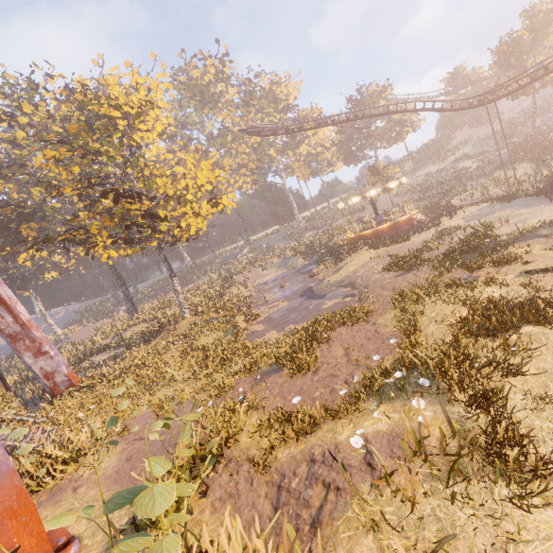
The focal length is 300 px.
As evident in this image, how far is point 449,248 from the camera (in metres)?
16.7

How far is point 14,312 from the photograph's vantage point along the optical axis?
53.8 feet

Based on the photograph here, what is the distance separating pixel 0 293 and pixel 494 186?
42131 mm

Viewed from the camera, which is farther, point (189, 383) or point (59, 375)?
point (59, 375)

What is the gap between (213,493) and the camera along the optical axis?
672cm

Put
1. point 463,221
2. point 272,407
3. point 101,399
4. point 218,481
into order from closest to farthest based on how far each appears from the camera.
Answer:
point 218,481
point 272,407
point 101,399
point 463,221

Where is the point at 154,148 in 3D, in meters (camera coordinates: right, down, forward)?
(-9.44, -9.92, 23.60)

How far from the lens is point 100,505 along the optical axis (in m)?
8.25

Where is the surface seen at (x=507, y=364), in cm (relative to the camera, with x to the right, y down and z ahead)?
(524, 199, 678)

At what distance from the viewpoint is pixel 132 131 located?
2045 cm

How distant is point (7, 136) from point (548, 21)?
2455 inches

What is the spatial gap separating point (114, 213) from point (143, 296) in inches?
1932

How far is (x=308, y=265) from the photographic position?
37.5 m

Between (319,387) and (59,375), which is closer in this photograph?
(319,387)

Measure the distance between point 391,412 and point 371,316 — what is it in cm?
695

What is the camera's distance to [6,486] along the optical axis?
22.3 feet

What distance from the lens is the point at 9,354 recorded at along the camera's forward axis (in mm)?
56310

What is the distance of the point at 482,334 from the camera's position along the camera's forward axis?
25.6ft

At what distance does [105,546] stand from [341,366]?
724 centimetres

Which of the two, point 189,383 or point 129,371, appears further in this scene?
point 129,371

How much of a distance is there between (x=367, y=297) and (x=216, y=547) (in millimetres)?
13070

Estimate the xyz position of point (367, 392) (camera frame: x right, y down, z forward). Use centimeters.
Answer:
(232, 296, 769)

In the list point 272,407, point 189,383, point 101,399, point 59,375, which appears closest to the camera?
point 272,407
